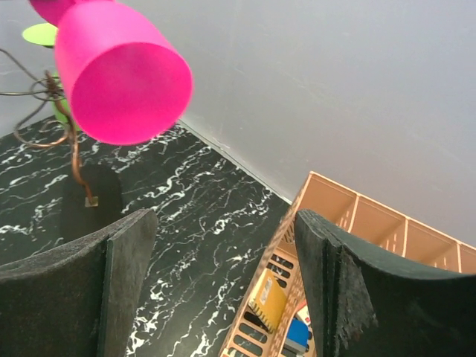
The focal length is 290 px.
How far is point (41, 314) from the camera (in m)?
0.062
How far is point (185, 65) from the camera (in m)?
0.197
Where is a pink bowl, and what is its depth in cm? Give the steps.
Position in the image: (119, 74)
Edge pixels: (61, 80), (167, 40)
Apparent size = √((167 − 61)² + (80 − 40)²) = 113 px
True size ≈ 7.1 cm
Distance from the camera = focal length × true size / apparent size = 290 × 7.1 / 113 = 18.2 cm
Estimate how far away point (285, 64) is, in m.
0.604
